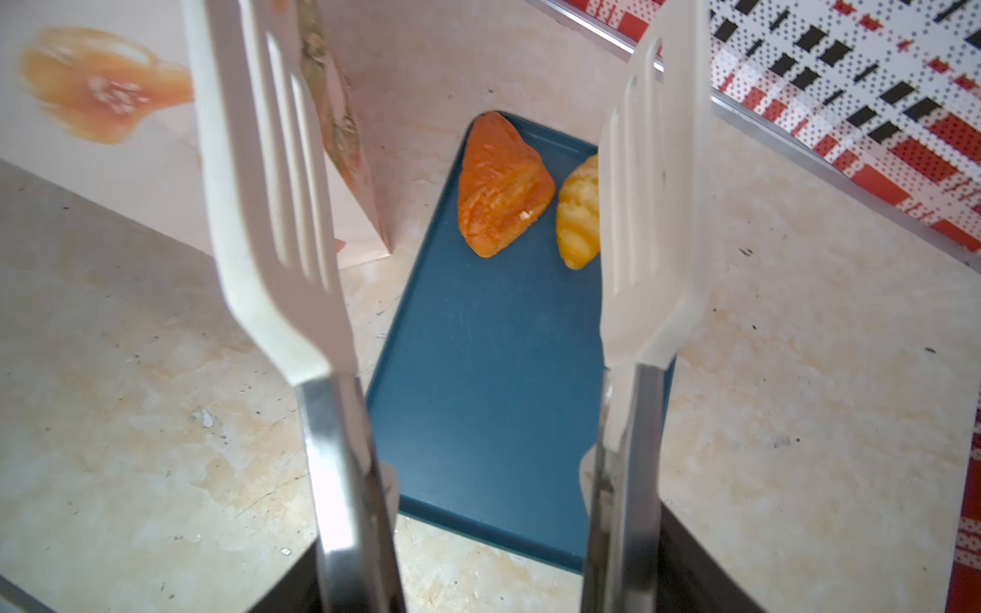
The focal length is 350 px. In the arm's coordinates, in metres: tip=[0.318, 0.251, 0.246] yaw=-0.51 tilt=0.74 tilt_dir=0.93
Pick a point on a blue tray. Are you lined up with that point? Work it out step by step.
Blue tray: pixel (488, 373)
Spot straight below the gripper: (464, 428)
Offset right in the image: about 0.022 m
Offset up in the image: about 0.045 m
Image right, in the arm's axes = (cos(yaw), sin(yaw)) = (cos(-0.51), sin(-0.51)) = (0.873, -0.488)
Image up, in the arm's axes = (-sin(yaw), cos(yaw)) = (0.488, 0.873)
Move = offset right * image right + offset up * image up = 0.022 * (0.873, -0.488) + 0.045 * (0.488, 0.873) = (0.041, 0.029) m
Target = tip + move = (0.318, 0.251) + (0.041, 0.029) = (0.359, 0.280) m
Distance to move = sqrt(0.041^2 + 0.029^2) = 0.050 m
Lined up (within 0.02 m)? 0.050 >= 0.02, so no
